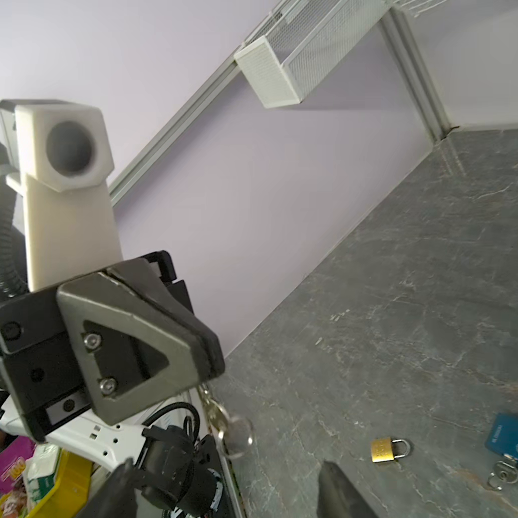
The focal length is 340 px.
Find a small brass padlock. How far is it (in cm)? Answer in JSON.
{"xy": [382, 447], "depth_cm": 38.9}
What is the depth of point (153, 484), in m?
0.429
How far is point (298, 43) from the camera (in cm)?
49.5
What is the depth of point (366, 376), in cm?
47.1
